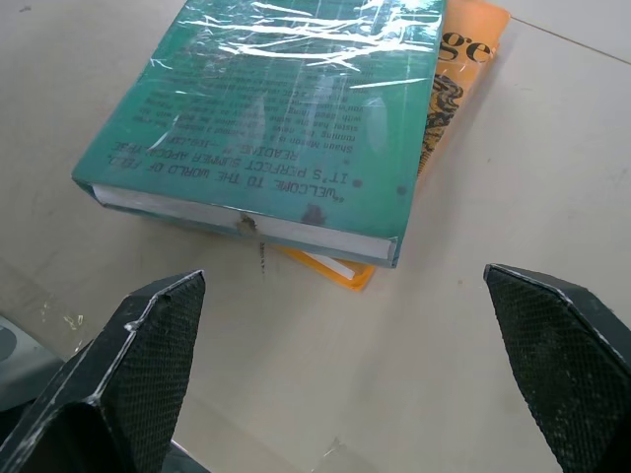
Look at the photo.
Pixel 420,335 is how far from the camera? Tell me briefly.
Somewhere near 16.9 centimetres.

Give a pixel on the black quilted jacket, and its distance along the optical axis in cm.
This photo doesn't show any black quilted jacket.

i need the depth for pixel 300,389
Tell me briefly.
About 16.1 centimetres from the camera.

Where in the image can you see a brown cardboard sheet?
I can't tell, because I don't see any brown cardboard sheet.

Find a yellow book. Give the pixel, then the depth in cm.
449,108, 20.1 centimetres

